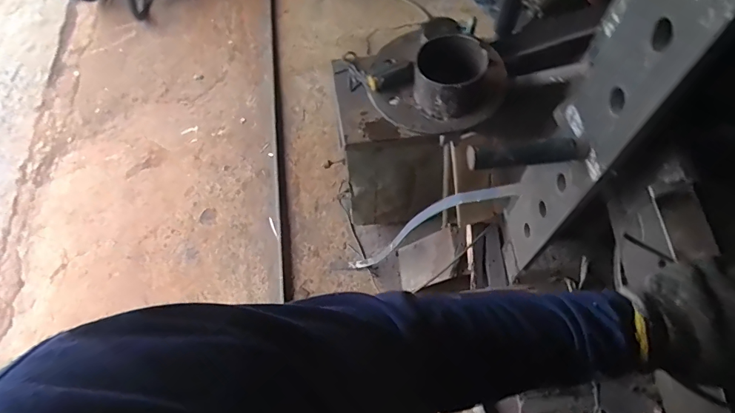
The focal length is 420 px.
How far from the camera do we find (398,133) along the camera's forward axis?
110.5cm

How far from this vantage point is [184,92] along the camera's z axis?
210.0 cm

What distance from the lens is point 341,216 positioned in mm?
1639

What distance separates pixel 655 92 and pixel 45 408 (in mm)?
530

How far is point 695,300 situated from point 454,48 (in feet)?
1.534

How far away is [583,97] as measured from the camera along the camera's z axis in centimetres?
57.0

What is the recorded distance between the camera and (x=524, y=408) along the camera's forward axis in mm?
896

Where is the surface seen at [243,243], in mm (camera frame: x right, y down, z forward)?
(-475, 143, 1606)

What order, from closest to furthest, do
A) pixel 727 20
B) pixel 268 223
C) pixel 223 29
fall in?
pixel 727 20 → pixel 268 223 → pixel 223 29

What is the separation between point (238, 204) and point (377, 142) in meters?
0.818

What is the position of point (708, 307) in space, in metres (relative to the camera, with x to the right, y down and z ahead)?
(0.297, 0.088, 0.365)

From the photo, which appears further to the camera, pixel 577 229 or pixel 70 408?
pixel 577 229

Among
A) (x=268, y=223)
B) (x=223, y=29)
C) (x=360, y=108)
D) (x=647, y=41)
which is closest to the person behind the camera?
(x=647, y=41)

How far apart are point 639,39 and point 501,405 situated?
1.072 meters

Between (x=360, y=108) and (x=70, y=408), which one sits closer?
(x=70, y=408)

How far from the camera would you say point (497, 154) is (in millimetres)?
556

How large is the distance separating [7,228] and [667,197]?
2.394 m

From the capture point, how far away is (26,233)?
5.906 ft

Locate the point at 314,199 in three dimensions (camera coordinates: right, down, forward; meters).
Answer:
(-0.212, -0.028, 1.681)

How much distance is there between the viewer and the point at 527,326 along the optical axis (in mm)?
375

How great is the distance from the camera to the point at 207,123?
1.874m

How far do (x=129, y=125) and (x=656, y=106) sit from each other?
2.281 meters

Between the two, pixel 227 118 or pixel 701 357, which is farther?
pixel 227 118
